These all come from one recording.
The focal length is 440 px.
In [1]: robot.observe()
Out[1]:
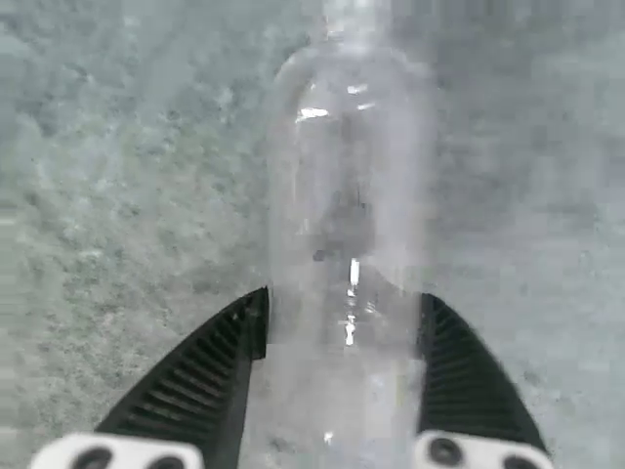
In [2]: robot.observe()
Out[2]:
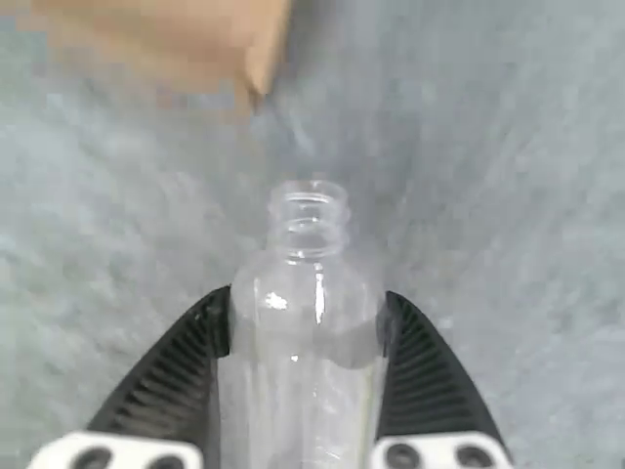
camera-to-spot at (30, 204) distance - 17.6 cm.
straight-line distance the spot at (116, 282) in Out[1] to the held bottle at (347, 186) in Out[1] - 7.6 cm.
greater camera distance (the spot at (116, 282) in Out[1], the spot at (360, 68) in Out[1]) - The spot at (116, 282) in Out[1].
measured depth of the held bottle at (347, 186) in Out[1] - 12.1 cm.
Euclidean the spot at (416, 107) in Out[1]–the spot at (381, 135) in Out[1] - 1.3 cm.
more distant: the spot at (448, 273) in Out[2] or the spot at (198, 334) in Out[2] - The spot at (448, 273) in Out[2].
